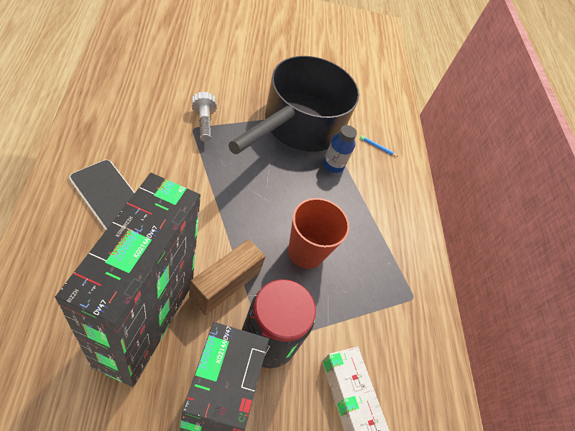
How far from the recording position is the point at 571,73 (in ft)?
9.11

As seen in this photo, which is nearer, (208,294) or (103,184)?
(208,294)

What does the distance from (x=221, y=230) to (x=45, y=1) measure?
6.597ft

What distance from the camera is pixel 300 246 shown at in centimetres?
68.4

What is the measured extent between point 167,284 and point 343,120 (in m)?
0.47

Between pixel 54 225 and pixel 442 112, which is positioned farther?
pixel 442 112

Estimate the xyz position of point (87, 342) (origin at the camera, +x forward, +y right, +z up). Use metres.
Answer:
(0.491, -0.217, -0.137)

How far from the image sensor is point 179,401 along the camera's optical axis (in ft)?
1.95

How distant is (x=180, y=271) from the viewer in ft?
1.86

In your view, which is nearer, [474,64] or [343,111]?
[343,111]

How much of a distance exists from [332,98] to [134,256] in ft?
2.09

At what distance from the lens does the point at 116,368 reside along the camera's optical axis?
539mm

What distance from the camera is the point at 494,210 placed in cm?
105.6

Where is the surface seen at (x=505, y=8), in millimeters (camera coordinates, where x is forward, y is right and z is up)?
(1124, 540, 511)

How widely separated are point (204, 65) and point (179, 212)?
582 mm

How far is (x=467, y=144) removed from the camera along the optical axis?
1214 mm

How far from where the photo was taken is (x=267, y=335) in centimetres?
55.5
